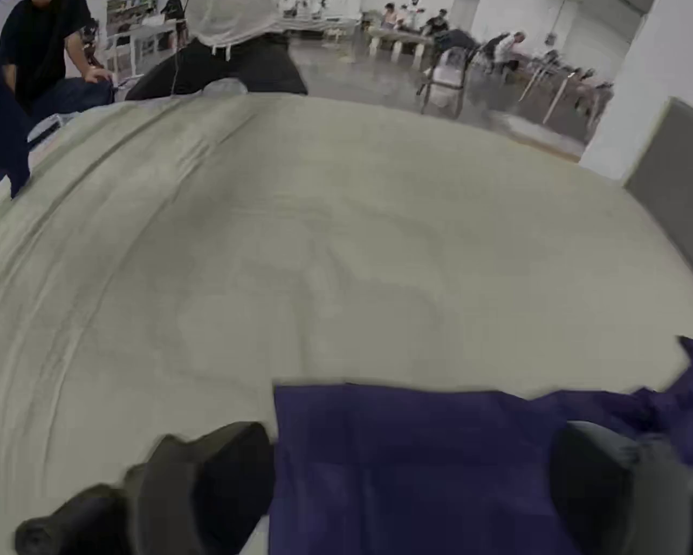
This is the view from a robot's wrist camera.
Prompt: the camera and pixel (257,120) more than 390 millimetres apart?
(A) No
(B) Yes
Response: (B)

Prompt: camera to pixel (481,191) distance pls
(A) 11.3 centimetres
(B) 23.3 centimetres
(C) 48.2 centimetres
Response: (C)

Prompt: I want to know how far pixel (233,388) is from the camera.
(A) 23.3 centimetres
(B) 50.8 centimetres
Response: (A)

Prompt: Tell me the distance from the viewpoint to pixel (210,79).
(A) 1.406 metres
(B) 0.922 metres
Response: (B)

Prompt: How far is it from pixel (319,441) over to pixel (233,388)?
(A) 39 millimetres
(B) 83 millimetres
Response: (B)

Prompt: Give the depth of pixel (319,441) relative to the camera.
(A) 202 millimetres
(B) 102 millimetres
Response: (A)

